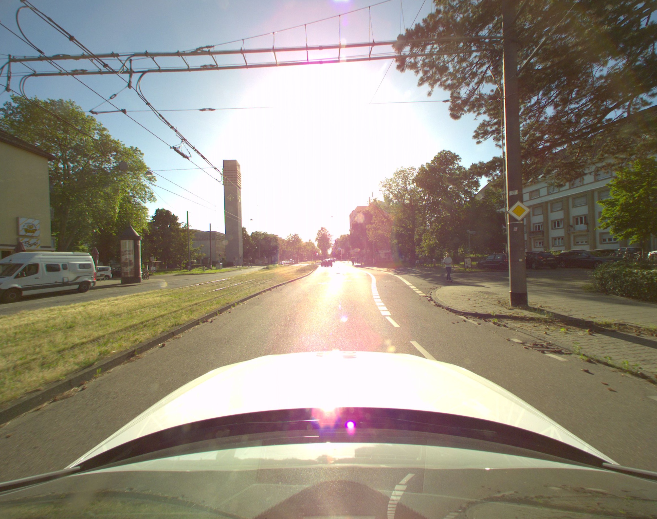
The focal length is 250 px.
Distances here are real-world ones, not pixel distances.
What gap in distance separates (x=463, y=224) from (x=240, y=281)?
27.3m

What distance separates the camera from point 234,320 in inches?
252

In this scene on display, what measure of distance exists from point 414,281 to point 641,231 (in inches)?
994

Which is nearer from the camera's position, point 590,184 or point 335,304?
point 335,304

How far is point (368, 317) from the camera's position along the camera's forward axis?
257 inches

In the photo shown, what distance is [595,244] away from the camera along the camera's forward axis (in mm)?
37573

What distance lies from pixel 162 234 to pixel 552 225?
85.8 metres

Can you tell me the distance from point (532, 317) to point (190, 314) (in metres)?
8.62

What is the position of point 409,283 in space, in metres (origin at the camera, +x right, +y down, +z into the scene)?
(4.49, 1.48, 14.52)

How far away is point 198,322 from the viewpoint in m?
6.03

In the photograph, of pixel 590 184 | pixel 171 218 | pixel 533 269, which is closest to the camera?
pixel 533 269

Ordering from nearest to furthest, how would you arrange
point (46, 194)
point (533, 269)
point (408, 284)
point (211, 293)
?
point (211, 293) < point (408, 284) < point (533, 269) < point (46, 194)

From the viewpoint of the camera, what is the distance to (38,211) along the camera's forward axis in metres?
23.3

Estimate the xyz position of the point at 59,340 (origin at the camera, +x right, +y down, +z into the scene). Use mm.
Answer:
(-5081, 1516, 4573)

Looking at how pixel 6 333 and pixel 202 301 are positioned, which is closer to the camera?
pixel 6 333

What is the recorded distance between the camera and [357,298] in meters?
9.39

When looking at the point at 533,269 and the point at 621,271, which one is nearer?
the point at 621,271

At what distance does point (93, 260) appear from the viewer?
18220 mm

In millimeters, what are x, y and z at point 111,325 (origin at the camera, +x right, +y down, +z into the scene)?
(-5101, 1532, 5655)

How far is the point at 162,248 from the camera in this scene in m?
61.8

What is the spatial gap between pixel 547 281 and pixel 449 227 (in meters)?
19.8

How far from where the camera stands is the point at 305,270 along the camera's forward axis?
94.1ft

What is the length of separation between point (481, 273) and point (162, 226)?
72.2 metres
